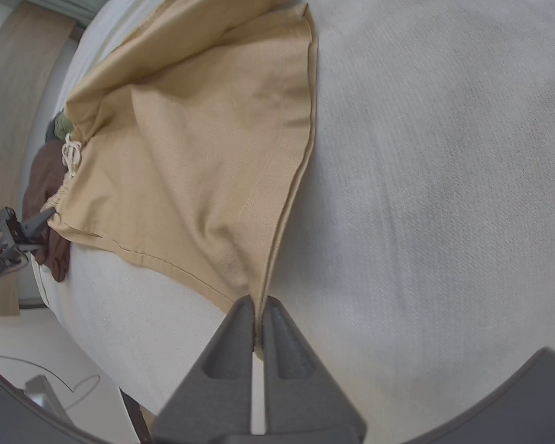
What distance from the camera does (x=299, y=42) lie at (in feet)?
0.366

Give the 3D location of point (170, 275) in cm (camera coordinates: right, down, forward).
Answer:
(-9.1, 4.9, 16.5)

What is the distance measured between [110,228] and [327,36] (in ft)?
0.914

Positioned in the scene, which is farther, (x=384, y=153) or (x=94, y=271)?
(x=94, y=271)

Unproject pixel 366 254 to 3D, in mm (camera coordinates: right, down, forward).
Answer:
(48, 18, 109)

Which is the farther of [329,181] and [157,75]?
[157,75]

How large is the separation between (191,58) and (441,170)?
214 mm

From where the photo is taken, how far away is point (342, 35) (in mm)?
107

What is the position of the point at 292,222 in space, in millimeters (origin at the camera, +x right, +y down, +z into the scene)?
(9, 0, 127)

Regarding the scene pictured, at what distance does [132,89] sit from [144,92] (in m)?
0.025

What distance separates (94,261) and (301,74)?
13.99 inches

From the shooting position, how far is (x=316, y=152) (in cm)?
11.9

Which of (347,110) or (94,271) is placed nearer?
(347,110)

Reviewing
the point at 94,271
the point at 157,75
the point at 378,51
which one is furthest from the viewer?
the point at 94,271

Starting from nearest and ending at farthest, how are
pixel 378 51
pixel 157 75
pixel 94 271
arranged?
pixel 378 51 → pixel 157 75 → pixel 94 271

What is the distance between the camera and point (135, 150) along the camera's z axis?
0.582 feet

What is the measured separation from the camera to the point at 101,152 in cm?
20.0

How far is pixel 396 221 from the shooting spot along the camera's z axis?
4.03 inches

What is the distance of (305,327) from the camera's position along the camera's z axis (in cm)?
12.3

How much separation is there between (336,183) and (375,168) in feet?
0.076

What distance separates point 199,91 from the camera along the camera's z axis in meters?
0.143

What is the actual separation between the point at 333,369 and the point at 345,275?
61 millimetres

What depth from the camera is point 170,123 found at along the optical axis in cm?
14.0
